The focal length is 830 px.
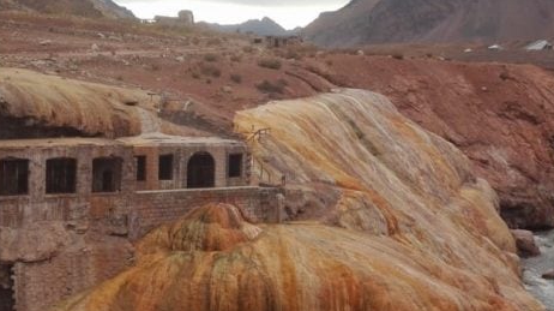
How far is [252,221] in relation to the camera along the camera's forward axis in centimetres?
2449

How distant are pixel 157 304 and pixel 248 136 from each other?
913 centimetres

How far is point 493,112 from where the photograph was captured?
56.7 meters

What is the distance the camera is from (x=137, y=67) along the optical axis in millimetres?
37455

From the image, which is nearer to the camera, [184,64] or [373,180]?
[373,180]

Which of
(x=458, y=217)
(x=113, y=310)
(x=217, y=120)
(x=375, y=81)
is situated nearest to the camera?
(x=113, y=310)

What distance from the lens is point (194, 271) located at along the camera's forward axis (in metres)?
21.4

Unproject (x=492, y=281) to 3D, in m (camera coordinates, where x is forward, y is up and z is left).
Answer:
(29.21, -4.47, -7.65)

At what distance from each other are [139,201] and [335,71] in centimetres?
3027

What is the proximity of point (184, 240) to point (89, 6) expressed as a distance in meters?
61.1

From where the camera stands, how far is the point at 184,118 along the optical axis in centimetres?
2863

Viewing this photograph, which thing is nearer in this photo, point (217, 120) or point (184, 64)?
point (217, 120)

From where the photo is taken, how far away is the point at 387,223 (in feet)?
92.4

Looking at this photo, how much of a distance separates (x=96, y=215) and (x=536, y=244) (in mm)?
28915

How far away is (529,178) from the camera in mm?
51076

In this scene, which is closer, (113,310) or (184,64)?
(113,310)

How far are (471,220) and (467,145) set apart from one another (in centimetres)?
1534

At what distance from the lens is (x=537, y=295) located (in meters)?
34.6

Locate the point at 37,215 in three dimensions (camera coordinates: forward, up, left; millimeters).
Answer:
(22079, -1568, 6262)

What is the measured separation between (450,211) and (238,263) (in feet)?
55.3

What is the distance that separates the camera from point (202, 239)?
2255 centimetres

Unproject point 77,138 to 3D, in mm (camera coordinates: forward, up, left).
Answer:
(24115, 486, 5730)

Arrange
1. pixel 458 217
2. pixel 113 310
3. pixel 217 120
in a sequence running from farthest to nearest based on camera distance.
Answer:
pixel 458 217 > pixel 217 120 > pixel 113 310
